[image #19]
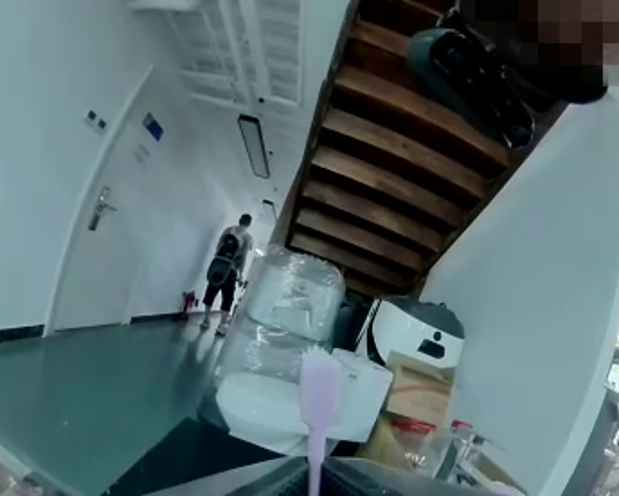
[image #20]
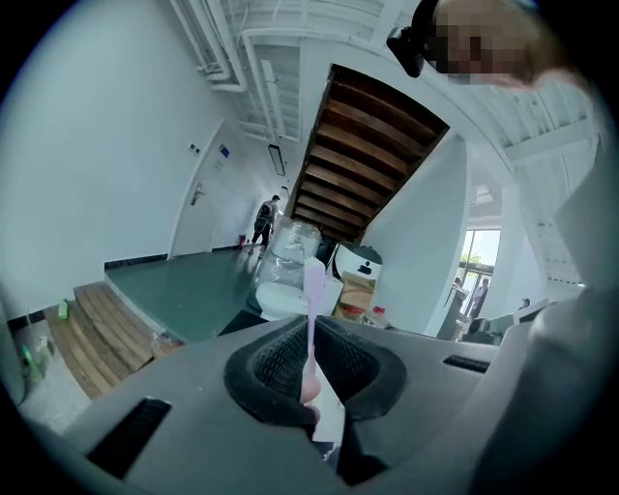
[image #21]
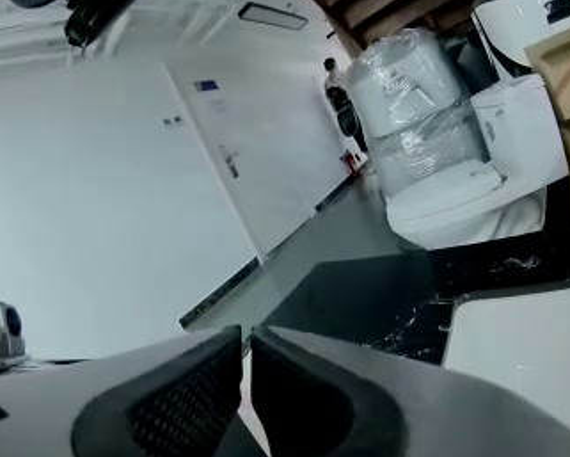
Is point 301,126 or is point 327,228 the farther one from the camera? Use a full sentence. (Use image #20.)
Checking point 301,126 against point 327,228, the farther from the camera turns out to be point 327,228.
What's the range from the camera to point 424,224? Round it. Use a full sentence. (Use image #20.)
The camera is separated from point 424,224 by 1.3 m.
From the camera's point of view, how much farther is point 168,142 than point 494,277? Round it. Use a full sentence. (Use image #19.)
Compared with point 494,277, point 168,142 is farther from the lens by 1.0 m.
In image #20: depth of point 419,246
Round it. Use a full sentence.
The depth of point 419,246 is 1.3 m.
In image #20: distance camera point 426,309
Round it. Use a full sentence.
The distance from the camera to point 426,309 comes out to 1.0 m.
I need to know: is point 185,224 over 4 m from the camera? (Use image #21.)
Nope.
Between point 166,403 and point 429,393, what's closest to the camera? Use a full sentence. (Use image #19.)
When point 166,403 and point 429,393 are compared by distance to the camera, the closer is point 429,393.
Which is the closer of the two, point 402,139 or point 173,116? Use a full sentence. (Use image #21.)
Of point 402,139 and point 173,116, the one in front from the camera's view is point 402,139.
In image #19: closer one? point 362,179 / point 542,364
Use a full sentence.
For point 362,179 versus point 542,364, closer to the camera is point 542,364.
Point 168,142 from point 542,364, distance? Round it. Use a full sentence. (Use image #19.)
A string stretched from point 168,142 to point 542,364 would measure 3.3 m.
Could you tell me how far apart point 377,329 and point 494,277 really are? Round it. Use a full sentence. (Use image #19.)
Measured in 3D, the distance from point 377,329 to point 494,277 is 0.9 m.
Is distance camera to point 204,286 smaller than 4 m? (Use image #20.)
Yep.
